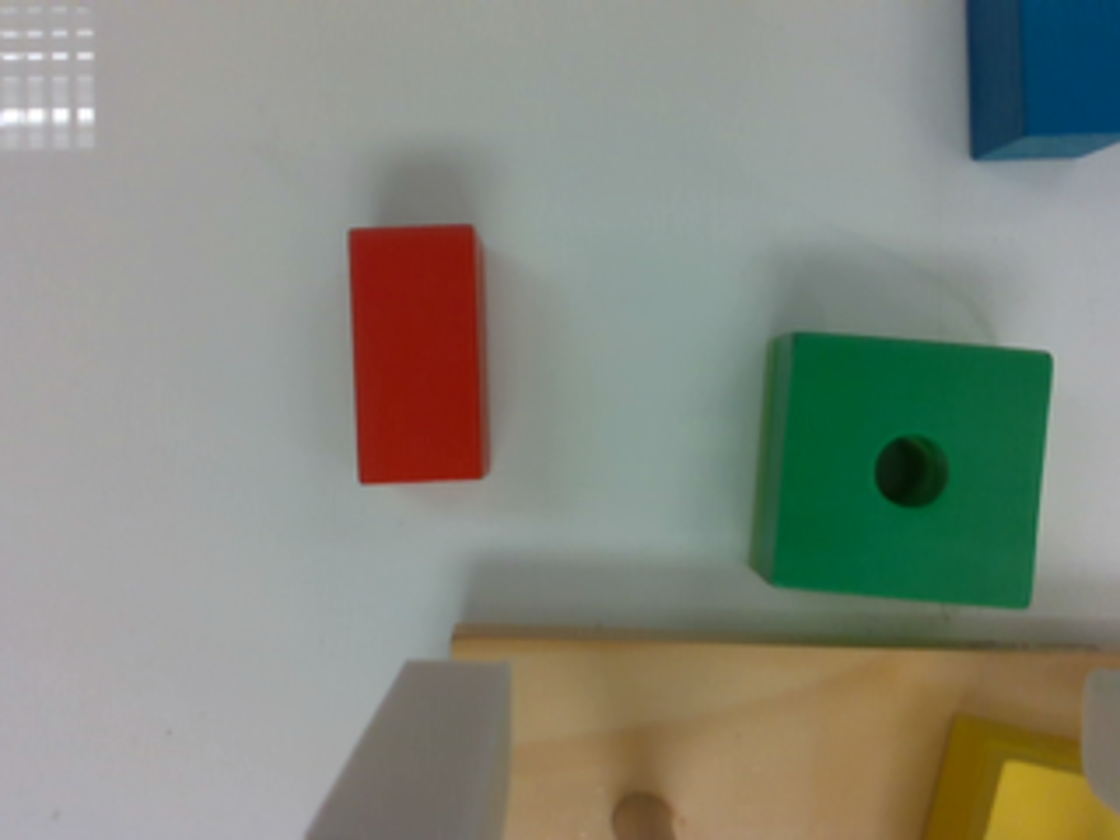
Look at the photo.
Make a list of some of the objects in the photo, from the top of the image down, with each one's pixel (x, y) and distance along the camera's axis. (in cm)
- blue block: [1044, 75]; 24.9 cm
- red rectangular block: [418, 292]; 24.6 cm
- green block with hole: [894, 467]; 27.4 cm
- wooden board: [736, 740]; 26.8 cm
- yellow block: [995, 782]; 23.6 cm

